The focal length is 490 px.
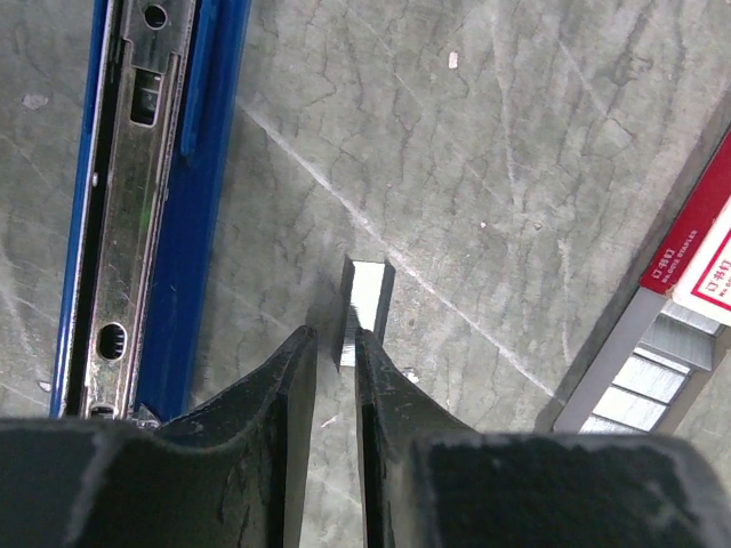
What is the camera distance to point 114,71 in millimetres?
97

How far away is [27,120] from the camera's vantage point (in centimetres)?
11.9

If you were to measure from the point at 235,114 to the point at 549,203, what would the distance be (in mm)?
98

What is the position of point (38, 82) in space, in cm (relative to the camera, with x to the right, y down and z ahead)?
(-8.0, -4.7, 11.7)

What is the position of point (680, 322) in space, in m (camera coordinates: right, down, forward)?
(0.104, 0.016, 0.163)

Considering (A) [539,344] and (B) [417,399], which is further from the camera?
(A) [539,344]

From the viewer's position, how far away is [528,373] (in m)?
0.174

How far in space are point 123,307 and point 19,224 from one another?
4.4 centimetres

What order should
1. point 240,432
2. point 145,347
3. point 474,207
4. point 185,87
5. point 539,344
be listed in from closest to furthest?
point 240,432
point 185,87
point 145,347
point 474,207
point 539,344

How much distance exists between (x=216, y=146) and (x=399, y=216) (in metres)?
0.055

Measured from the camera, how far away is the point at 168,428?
2.91 inches

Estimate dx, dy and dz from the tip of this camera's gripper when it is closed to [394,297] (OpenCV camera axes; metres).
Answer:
(0.018, -0.011, 0.005)

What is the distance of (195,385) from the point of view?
150 millimetres

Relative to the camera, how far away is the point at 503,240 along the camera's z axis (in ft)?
0.511

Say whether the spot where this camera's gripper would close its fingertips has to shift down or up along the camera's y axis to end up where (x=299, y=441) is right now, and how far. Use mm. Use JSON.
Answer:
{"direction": "down", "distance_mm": 20}

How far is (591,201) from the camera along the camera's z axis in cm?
15.8

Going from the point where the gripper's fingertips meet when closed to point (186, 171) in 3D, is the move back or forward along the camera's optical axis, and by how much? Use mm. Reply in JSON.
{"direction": "back", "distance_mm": 32}

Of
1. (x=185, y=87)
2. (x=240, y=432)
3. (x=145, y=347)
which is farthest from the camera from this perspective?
(x=145, y=347)

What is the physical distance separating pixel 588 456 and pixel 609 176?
0.473 ft

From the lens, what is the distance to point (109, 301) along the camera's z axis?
110 millimetres

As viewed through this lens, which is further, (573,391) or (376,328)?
(573,391)

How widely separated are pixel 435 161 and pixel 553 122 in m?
0.038

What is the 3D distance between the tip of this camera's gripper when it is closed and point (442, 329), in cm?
3.6

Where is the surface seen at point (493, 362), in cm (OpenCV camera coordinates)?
(4.4, 3.0, 16.9)

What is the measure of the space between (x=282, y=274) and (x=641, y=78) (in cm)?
12.2

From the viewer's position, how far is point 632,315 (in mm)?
169

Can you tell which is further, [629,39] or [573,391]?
[573,391]
